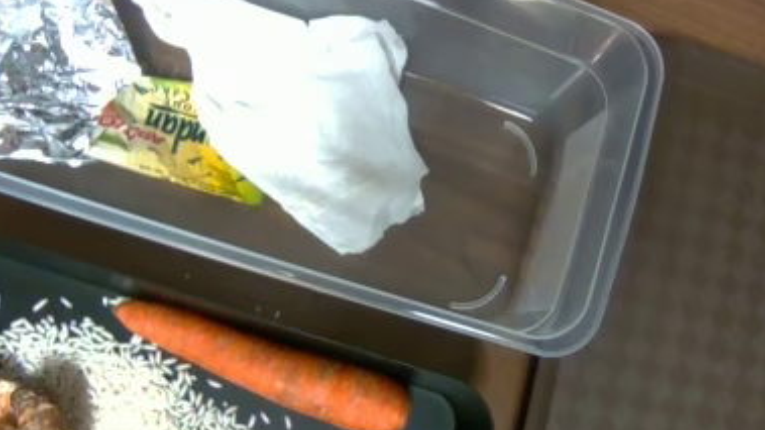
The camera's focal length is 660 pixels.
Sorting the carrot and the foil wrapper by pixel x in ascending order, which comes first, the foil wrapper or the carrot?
the foil wrapper

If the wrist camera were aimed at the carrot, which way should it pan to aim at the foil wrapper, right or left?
left

